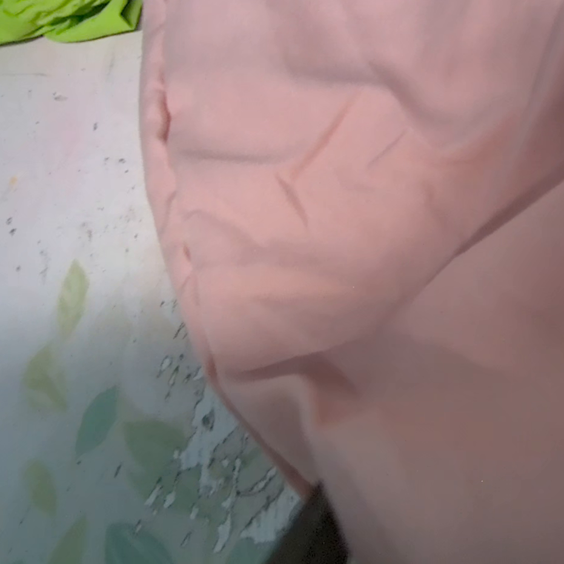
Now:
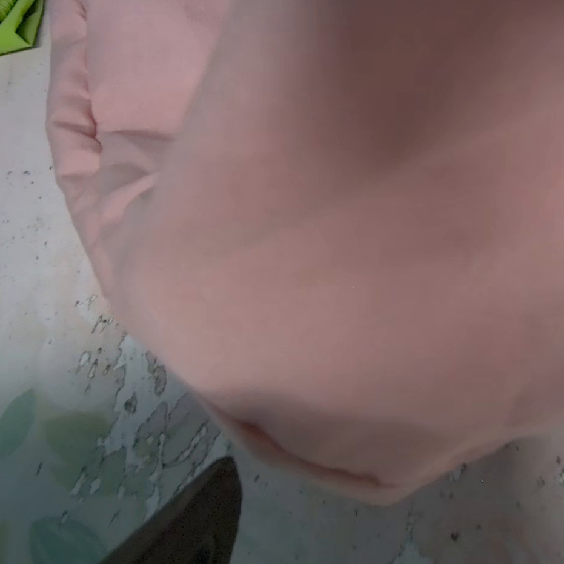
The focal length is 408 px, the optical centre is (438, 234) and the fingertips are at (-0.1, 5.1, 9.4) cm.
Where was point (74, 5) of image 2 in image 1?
out of view
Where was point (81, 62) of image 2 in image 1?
[160, 49]
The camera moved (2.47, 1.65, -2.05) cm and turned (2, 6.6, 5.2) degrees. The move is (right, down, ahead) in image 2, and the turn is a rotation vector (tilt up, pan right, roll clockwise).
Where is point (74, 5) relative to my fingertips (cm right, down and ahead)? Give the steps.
In image 1: out of view, so can't triangulate
Depth ≈ 17.0 cm
Right of the camera ≈ -15.2 cm
Down from the camera ≈ -9.0 cm
Offset = (right, down, depth) - fingertips = (-15.2, -9.0, 17.0) - (-0.1, 5.1, 9.4) = (-15.1, -14.1, 7.6) cm
Would closing now pinch that exact spot? no
